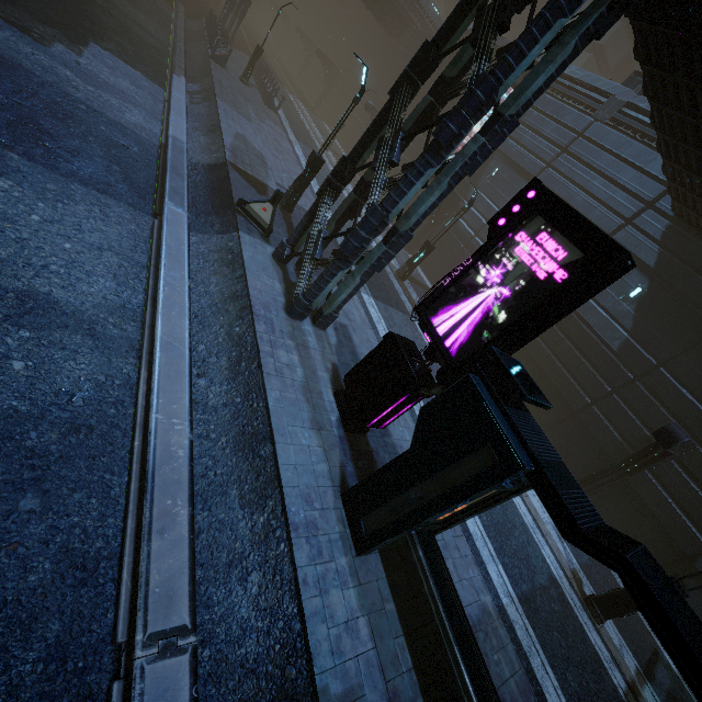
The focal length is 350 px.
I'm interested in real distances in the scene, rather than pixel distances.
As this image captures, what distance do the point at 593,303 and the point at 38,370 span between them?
779 inches

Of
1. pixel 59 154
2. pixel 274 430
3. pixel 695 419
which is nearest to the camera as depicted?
pixel 274 430

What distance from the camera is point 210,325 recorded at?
8.60 m

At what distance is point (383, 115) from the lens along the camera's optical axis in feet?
28.9

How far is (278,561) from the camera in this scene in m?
5.49

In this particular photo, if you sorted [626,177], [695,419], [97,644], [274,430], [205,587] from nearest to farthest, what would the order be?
1. [97,644]
2. [205,587]
3. [274,430]
4. [695,419]
5. [626,177]

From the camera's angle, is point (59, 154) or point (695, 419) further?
point (695, 419)

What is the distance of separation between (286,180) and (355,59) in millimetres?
33975

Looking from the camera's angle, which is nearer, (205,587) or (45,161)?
(205,587)

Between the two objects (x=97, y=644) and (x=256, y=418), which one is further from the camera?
(x=256, y=418)

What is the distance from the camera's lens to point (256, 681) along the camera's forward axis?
469 centimetres

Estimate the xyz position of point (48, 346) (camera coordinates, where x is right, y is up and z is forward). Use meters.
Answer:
(-5.23, 0.09, 6.07)

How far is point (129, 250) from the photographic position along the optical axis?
8.79 metres

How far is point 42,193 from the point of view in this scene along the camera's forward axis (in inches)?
319

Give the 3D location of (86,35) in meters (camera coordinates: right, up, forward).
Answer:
(-11.47, 13.65, 15.20)

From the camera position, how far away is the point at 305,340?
9406 millimetres

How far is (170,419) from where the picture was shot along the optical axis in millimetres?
5887

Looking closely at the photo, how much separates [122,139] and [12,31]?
4899 mm

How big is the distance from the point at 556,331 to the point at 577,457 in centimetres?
593

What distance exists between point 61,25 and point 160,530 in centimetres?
2044

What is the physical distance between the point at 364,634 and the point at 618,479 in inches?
533

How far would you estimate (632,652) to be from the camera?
34.1 ft

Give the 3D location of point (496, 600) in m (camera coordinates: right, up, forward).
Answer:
(3.25, -5.59, 7.86)
